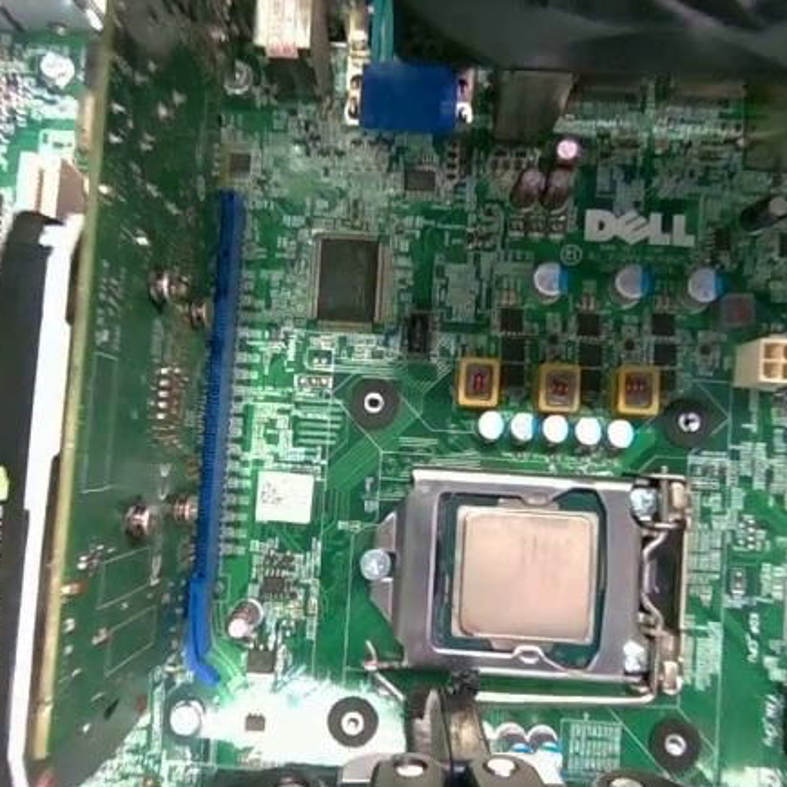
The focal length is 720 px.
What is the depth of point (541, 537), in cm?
16.4
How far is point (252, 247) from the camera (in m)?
0.17
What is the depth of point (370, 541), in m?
0.17
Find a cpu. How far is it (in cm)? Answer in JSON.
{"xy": [524, 573], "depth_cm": 16.4}
